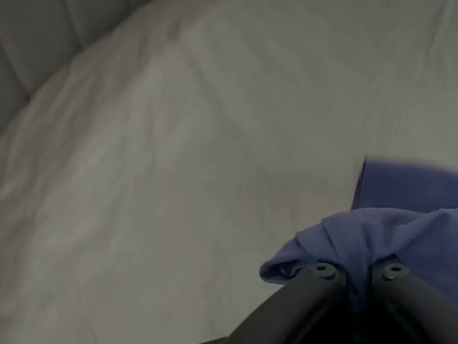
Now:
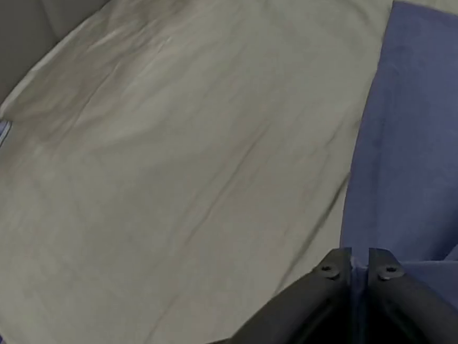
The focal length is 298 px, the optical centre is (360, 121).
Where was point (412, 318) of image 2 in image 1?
on the gripper
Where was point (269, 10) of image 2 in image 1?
[151, 174]
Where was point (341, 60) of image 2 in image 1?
[220, 295]
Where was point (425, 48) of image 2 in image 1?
hidden
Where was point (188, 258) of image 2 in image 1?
out of view
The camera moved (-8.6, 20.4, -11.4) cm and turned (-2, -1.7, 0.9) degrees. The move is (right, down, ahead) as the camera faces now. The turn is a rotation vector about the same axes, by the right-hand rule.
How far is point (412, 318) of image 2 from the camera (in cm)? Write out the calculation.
Same point in image 1: it moves with the camera, so can't triangulate
Estimated depth ≈ 6.4 cm
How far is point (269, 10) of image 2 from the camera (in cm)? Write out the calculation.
Same point in image 1: (151, 174)
Lens distortion: too large to triangulate
Estimated depth ≈ 38.4 cm
